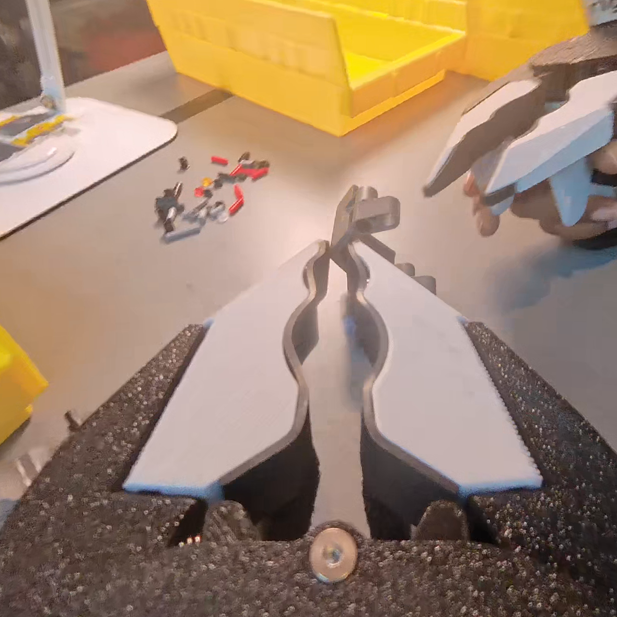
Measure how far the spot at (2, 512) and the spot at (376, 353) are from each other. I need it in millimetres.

~182 millimeters.

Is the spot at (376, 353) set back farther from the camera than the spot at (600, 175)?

No.

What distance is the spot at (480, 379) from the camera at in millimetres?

~81 millimeters.

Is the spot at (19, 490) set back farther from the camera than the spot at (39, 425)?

No.

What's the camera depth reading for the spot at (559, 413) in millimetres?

~73 millimeters.

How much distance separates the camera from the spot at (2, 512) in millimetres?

~191 millimeters.

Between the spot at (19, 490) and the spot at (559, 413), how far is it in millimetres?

~195 millimeters.

